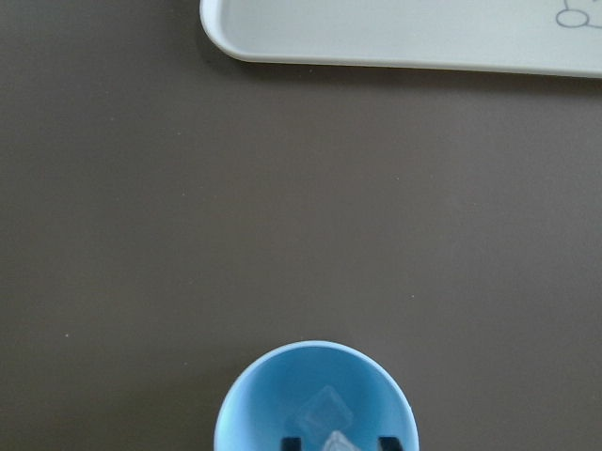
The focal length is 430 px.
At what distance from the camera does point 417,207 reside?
10.04 inches

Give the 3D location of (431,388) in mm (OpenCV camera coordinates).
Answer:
(71, 91, 241)

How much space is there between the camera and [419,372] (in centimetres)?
24.2

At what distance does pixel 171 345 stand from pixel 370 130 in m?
0.173

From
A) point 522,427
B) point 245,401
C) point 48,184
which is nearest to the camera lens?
point 245,401

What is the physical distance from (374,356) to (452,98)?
160mm

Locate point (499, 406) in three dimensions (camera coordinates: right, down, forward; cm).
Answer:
(10.8, 10.0, 23.7)

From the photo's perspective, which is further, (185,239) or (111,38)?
(111,38)

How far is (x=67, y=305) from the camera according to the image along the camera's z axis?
26.0 cm

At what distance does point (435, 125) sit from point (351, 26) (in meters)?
0.082

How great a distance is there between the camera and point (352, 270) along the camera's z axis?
0.828 ft

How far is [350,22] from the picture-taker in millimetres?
272

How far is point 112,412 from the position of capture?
0.250m

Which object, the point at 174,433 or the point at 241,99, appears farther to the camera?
the point at 241,99

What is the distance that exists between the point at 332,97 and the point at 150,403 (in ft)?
0.691

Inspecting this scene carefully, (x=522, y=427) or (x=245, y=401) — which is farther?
(x=522, y=427)

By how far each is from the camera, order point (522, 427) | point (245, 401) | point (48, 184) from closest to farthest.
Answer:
point (245, 401) < point (522, 427) < point (48, 184)

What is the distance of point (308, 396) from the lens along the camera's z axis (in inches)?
9.22

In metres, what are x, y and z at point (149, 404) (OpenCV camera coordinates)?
(-0.088, 0.103, 0.249)

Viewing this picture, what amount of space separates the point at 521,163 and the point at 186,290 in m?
0.211

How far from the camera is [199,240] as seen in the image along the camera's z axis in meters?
0.261

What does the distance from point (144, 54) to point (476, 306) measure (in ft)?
0.839

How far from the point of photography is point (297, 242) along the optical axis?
0.257 m
